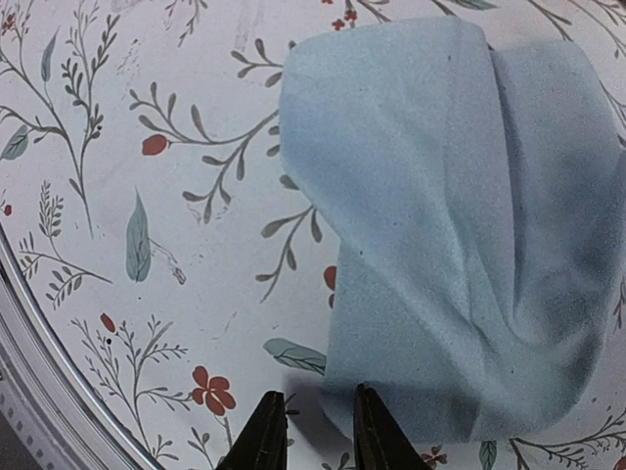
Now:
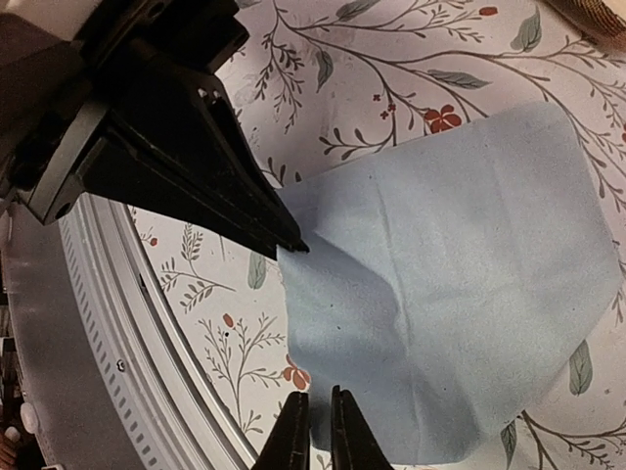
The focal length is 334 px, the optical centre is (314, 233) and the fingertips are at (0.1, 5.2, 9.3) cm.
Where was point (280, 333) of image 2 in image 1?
[180, 344]
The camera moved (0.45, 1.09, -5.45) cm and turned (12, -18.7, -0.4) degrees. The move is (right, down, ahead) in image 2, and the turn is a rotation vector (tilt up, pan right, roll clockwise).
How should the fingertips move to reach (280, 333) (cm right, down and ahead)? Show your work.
Same point in image 1: (180, 344)
Lens distortion: large, but it mostly cancels out here
Corrected for the turn = (180, 344) rotated by (-12, 18.7, 0.4) degrees = (288, 416)
Shift in y = 416 − 333 = 83 px
Pixels from centre = 416 − 233 = 183 px
Depth = (focal length × move down − pixels from centre × move ahead) ÷ shift = (334 × 1.09 − 183 × (-5.45)) ÷ 83 = (364.06 − (-997.35)) ÷ 83 = 1361.41 ÷ 83 = 16.4 cm
Right of the camera ≈ -1.7 cm
Down from the camera ≈ 5.1 cm
Offset = (right, down, depth) − fingertips = (-1.7, 5.1, 16.4) − (0.1, 5.2, 9.3) = (-1.8, -0.1, 7.1) cm
Between the fingers? no
